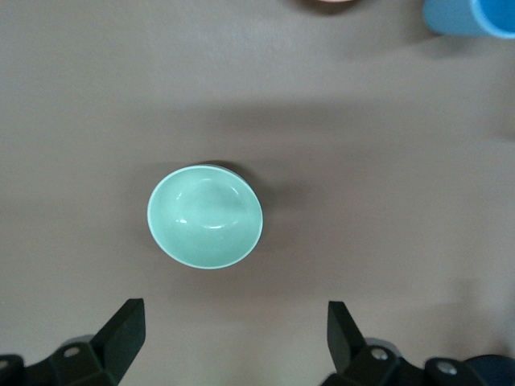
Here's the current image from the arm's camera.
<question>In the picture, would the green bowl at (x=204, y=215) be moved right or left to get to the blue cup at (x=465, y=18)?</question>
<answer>Right.</answer>
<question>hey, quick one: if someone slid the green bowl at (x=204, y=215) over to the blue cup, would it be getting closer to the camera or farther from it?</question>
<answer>Closer.</answer>
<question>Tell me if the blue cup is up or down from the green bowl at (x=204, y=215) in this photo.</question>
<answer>Up.</answer>
